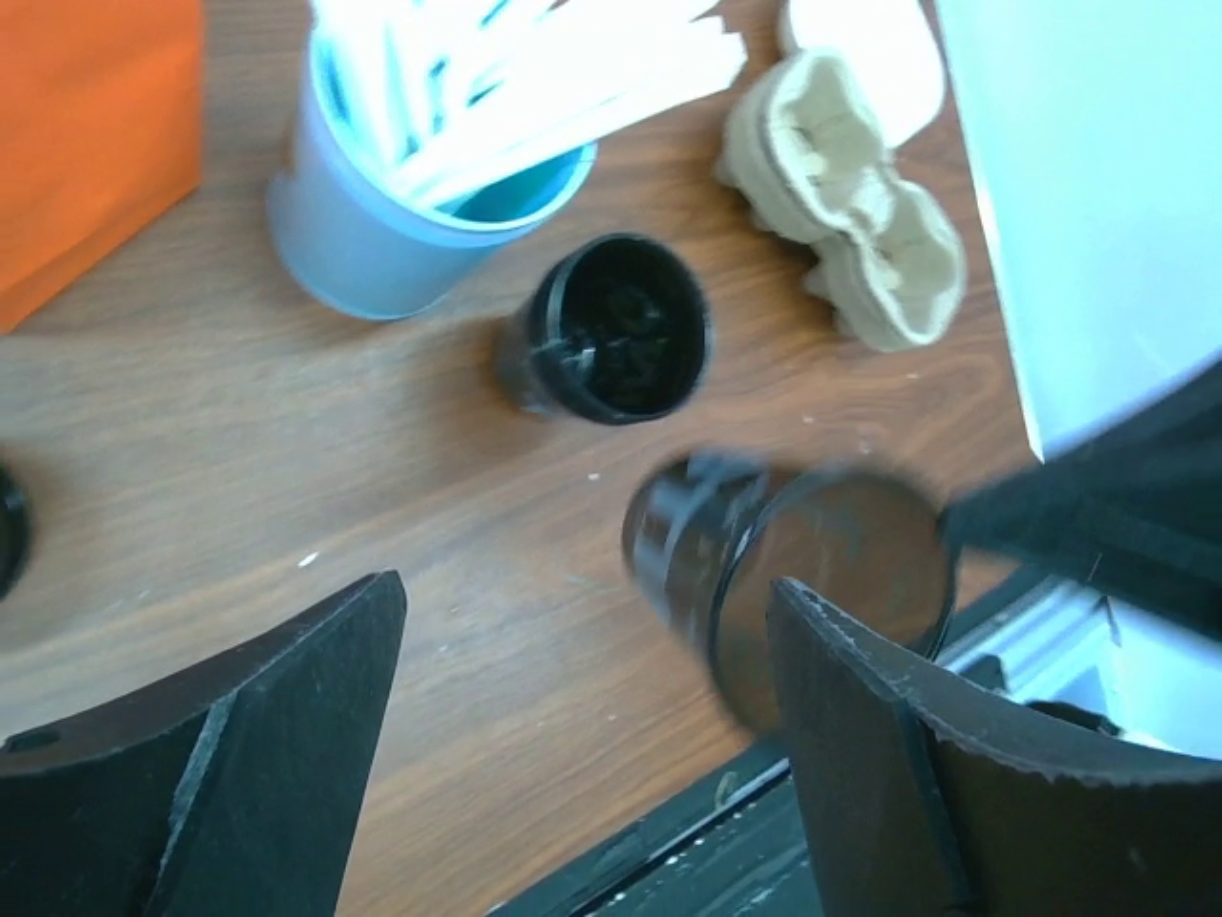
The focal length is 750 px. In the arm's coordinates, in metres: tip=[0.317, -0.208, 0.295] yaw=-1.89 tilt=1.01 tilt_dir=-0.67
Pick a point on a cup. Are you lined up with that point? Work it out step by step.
Cup: pixel (608, 344)
Spot straight below the gripper: (342, 545)
Offset right in the image ≈ 0.131 m
Offset up in the image ≈ 0.112 m
Image right, in the arm's axes = (cos(yaw), sin(yaw)) = (cos(-1.89), sin(-1.89)) = (-0.314, -0.949)
Image up, in the arm's axes = (-sin(yaw), cos(yaw)) = (0.949, -0.314)
Move = offset right * image right + offset up * image up = 0.131 * (-0.314, -0.949) + 0.112 * (0.949, -0.314) = (0.065, -0.159) m
Target = tip + move = (0.317, -0.208) + (0.065, -0.159) = (0.382, -0.367) m
Distance to move = sqrt(0.065^2 + (-0.159)^2) = 0.172 m
Lined up (within 0.02 m)? 0.172 >= 0.02, so no
